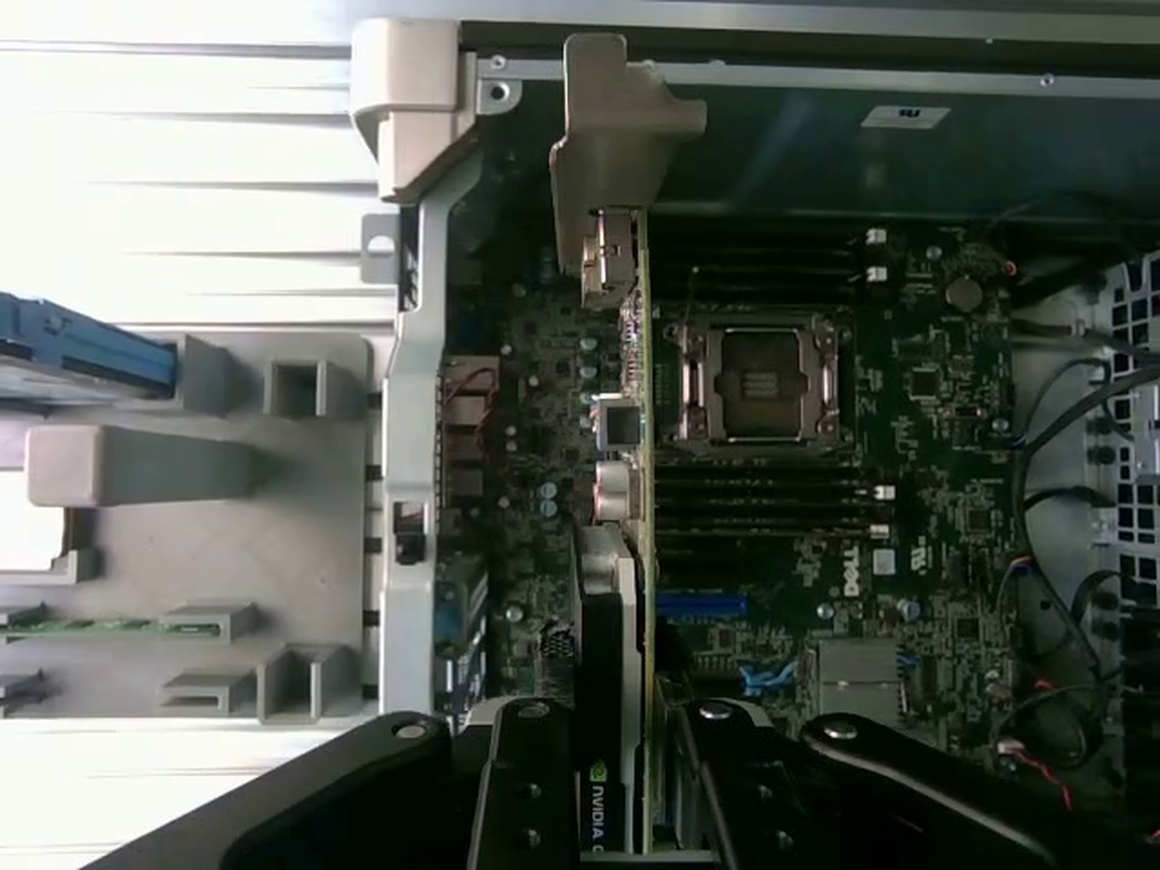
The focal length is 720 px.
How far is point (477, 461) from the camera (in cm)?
36.3
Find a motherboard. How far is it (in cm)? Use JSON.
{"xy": [827, 521], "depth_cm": 38.0}
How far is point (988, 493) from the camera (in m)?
0.386
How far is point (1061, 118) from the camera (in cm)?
27.3
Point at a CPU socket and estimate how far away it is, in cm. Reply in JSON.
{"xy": [758, 379], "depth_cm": 38.1}
